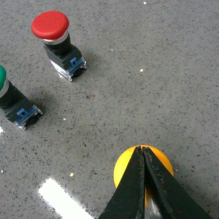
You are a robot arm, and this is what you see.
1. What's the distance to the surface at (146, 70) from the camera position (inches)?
9.6
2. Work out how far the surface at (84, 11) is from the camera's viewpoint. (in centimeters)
31.0
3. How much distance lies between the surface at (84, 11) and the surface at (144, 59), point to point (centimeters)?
14.3
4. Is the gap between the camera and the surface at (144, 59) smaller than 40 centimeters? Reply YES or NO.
YES
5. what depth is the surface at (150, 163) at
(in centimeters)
8.1
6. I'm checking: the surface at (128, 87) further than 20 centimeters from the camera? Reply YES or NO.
YES
